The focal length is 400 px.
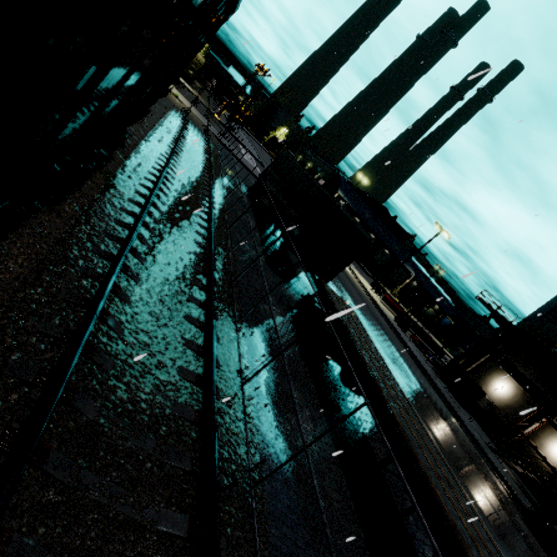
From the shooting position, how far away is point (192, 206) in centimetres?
1304

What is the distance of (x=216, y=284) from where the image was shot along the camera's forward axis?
9711mm

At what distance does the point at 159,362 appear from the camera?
5.81 meters

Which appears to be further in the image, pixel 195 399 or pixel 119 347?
pixel 195 399

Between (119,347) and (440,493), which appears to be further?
(440,493)

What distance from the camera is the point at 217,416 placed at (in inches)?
237

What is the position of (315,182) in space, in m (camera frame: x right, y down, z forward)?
(1.76, -4.76, 19.91)

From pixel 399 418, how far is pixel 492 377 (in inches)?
1407

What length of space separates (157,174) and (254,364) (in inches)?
286

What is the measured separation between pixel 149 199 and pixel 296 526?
7.76 meters

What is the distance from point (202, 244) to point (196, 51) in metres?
5.47

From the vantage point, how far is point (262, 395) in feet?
26.0

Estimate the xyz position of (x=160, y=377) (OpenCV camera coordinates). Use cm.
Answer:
(-168, 140, 558)

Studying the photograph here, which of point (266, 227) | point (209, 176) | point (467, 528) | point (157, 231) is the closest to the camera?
point (467, 528)

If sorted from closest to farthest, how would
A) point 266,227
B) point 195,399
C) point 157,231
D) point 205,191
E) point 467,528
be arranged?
1. point 195,399
2. point 467,528
3. point 157,231
4. point 205,191
5. point 266,227

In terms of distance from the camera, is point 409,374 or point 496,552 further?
point 409,374

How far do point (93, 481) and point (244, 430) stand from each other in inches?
118

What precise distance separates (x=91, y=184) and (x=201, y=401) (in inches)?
213

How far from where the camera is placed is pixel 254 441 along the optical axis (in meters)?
6.52

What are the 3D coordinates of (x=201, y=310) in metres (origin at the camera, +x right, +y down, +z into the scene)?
(-1.60, 0.65, 8.12)

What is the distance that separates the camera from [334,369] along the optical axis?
14251mm

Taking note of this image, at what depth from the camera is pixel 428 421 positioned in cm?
1970

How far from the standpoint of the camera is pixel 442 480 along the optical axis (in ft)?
28.3
